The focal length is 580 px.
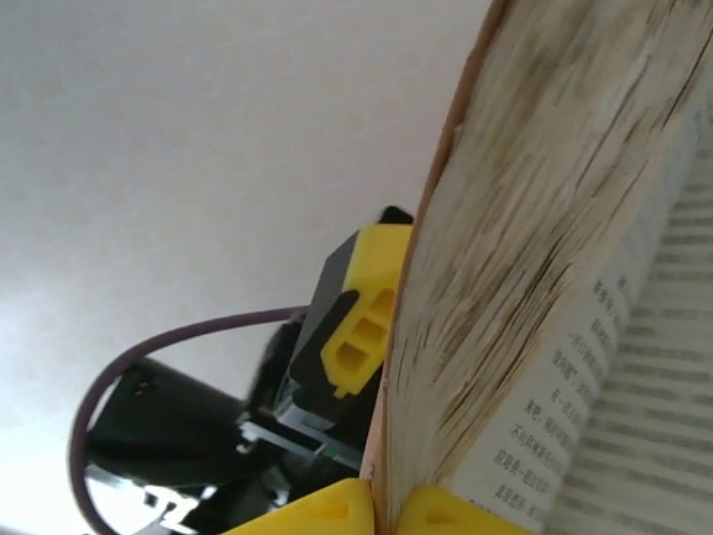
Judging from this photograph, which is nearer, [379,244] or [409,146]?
[379,244]

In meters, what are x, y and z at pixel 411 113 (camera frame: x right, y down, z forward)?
(0.069, -0.193, 0.728)

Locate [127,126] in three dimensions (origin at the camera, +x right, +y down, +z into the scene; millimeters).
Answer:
(-268, -165, 694)

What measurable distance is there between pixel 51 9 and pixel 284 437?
0.667m

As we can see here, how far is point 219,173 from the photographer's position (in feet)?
2.326

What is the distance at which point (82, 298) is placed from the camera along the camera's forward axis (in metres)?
0.709

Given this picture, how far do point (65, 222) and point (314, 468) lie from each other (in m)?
0.588

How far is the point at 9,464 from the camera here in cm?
72.6

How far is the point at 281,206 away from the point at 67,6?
326 mm

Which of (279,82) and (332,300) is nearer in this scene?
(332,300)

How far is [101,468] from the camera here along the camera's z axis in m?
0.253

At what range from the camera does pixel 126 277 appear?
710mm

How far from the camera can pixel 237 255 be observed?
71.9 cm

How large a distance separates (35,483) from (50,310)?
225 millimetres

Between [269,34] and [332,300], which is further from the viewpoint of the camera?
[269,34]

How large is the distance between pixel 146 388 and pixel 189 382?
0.067ft

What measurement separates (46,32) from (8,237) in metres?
0.239

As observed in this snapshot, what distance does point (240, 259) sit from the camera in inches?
28.35

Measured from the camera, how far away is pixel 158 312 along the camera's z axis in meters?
0.718

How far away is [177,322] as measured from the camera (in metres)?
0.722

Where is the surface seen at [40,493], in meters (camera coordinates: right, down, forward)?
(-0.402, 0.288, 0.732)
